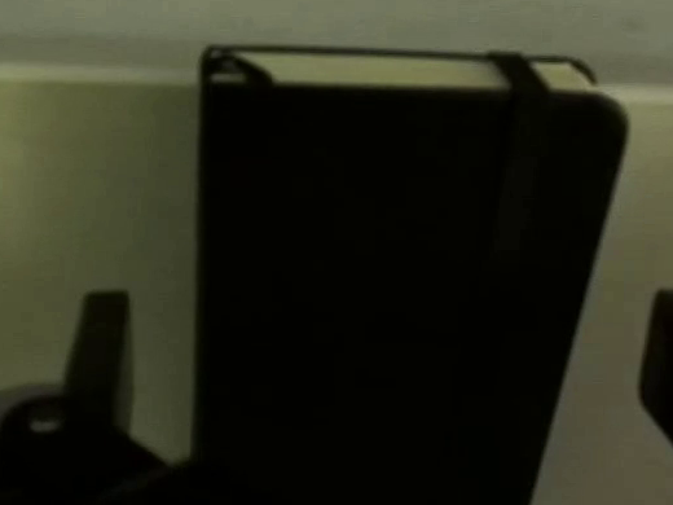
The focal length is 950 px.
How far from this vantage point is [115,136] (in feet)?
0.541

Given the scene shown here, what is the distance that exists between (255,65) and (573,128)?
0.168 ft

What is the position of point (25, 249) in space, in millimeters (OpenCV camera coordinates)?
(-59, -1, 176)

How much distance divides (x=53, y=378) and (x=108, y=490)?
0.342ft

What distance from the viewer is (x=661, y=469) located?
0.220 meters

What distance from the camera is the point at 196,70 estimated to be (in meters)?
0.161

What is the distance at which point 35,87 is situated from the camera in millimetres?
159

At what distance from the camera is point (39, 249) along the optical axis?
0.577ft

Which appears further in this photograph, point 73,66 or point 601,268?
point 601,268

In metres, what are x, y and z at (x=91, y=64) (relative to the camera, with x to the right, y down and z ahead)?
(-0.042, -0.033, 0.160)

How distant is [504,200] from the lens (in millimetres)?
162

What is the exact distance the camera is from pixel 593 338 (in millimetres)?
198

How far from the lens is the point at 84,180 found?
0.169 meters

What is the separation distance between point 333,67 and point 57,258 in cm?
6.5

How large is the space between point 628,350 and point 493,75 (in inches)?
2.86

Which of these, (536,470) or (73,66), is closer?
(73,66)

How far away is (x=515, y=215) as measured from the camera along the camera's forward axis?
0.536 ft

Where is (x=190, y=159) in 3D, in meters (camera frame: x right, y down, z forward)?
(-0.026, -0.017, 0.169)

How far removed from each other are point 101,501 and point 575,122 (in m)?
0.098

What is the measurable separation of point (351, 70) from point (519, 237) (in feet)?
0.133

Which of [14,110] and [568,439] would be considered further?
[568,439]
